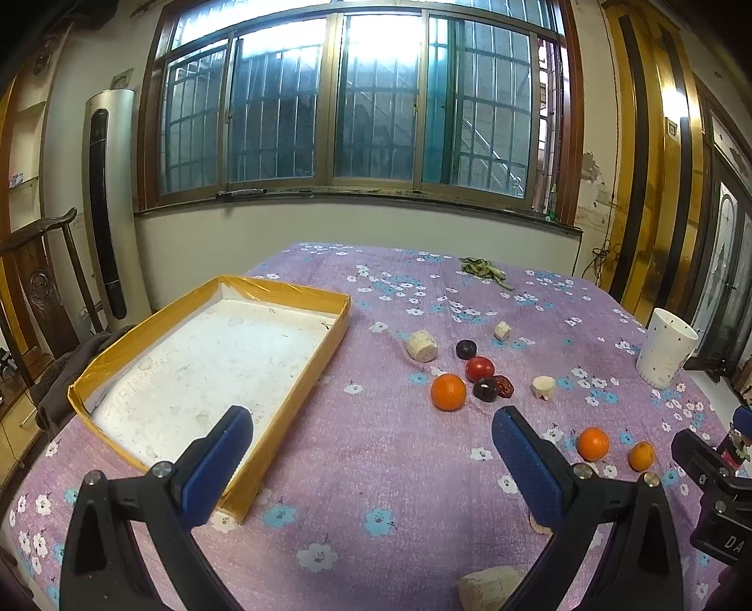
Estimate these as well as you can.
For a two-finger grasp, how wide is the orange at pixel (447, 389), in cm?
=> around 3.4 cm
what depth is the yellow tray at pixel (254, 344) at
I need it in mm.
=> around 337 mm
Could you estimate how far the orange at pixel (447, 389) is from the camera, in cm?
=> around 25.7 cm
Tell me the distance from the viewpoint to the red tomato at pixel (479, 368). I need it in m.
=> around 0.292 m
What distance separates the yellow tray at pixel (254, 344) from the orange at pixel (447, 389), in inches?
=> around 9.1 in
